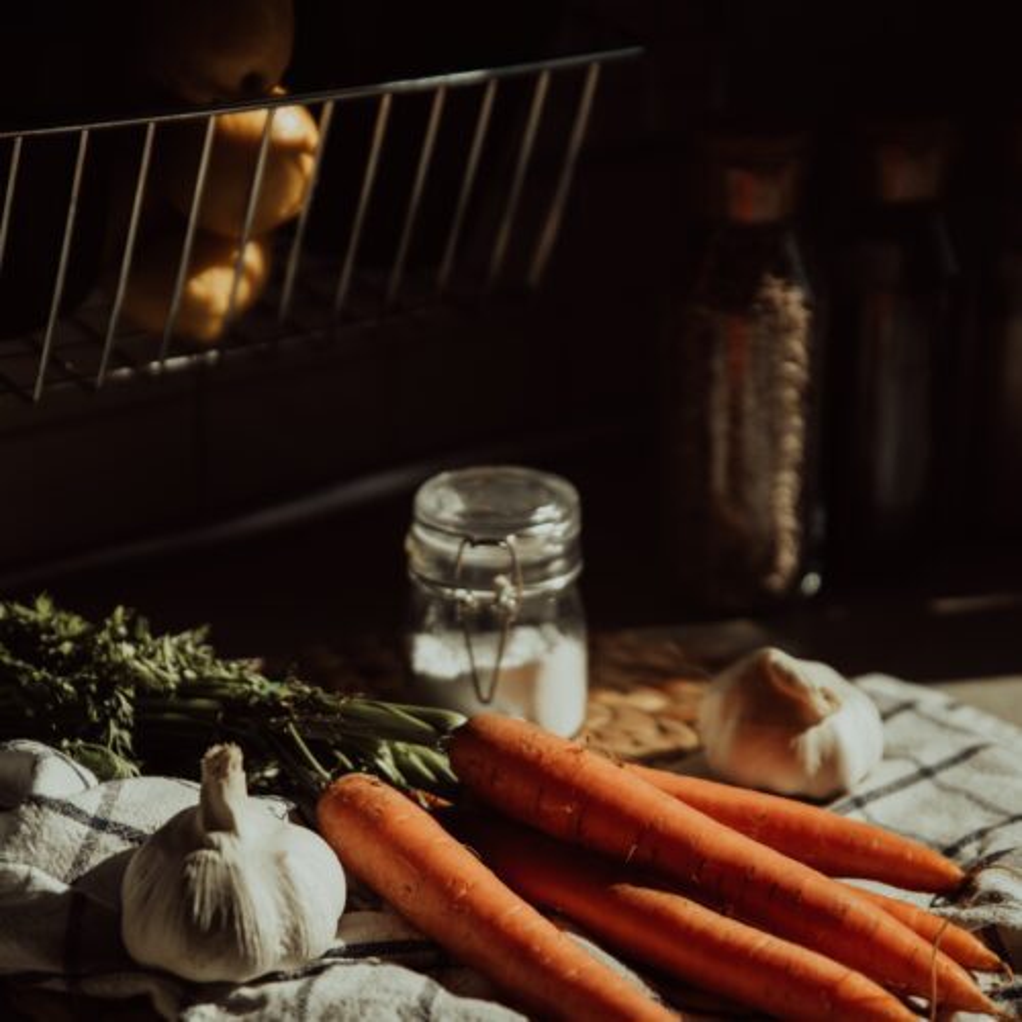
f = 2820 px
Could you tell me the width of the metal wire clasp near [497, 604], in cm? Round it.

2 cm

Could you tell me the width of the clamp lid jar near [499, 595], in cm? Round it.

6 cm

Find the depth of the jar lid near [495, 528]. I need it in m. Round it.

1.04 m

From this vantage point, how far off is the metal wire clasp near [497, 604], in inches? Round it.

41 in

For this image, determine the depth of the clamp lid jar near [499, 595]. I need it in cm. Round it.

104 cm

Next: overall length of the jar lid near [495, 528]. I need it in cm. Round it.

6 cm

